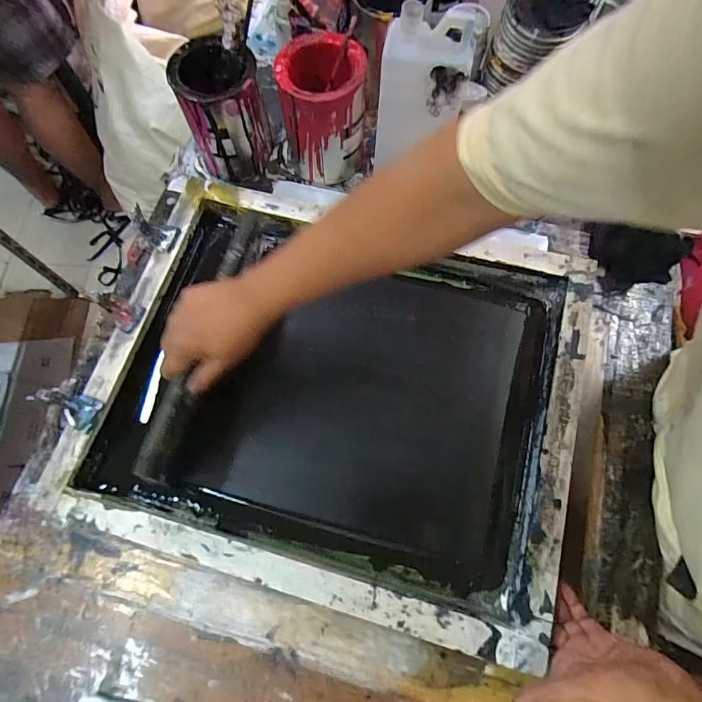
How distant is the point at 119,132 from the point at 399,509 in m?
1.23

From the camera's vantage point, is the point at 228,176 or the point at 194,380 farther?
the point at 228,176

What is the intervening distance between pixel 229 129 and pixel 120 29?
750 millimetres

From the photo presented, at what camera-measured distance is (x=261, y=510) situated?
490mm

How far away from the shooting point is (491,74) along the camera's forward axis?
61.6 cm

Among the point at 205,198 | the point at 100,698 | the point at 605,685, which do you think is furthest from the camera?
the point at 205,198

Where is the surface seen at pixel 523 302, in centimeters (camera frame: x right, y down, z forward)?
(23.1, -6.5, 56.5)

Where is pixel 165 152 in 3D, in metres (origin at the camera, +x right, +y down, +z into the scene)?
(-0.483, -0.516, 1.100)

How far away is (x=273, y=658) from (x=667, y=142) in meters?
0.55

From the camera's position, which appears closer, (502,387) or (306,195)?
(502,387)

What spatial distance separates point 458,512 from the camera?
496 mm

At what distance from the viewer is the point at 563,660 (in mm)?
405

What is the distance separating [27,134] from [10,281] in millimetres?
510

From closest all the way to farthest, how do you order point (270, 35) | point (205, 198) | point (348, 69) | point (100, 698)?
point (100, 698) → point (348, 69) → point (205, 198) → point (270, 35)

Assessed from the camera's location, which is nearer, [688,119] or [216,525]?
[688,119]

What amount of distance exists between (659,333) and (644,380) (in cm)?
7.3

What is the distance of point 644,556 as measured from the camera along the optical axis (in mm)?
480

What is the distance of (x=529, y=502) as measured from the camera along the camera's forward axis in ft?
1.52

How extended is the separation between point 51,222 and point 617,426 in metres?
1.86

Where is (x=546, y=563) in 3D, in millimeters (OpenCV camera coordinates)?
(197, 215, 427)

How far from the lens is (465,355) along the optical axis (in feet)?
1.86

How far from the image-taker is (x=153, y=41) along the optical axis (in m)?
1.06

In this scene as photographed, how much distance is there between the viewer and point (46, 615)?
46.9cm
